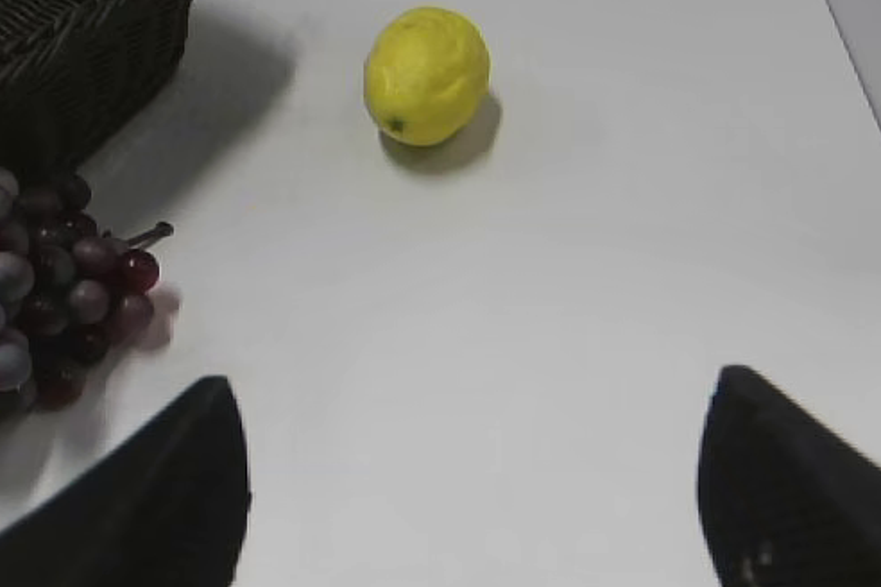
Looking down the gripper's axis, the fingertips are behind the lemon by 12.5 inches.
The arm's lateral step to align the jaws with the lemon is 0.8 inches left.
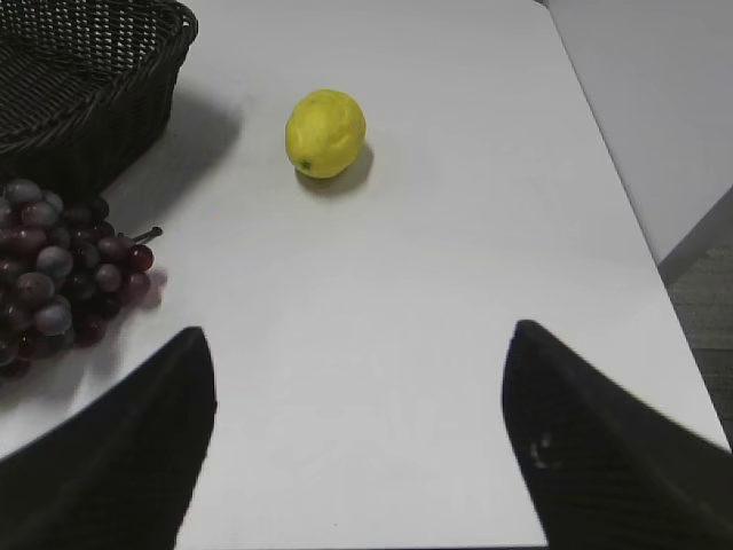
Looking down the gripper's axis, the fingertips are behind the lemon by 12.5 inches.
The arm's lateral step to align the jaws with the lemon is 0.8 inches left.
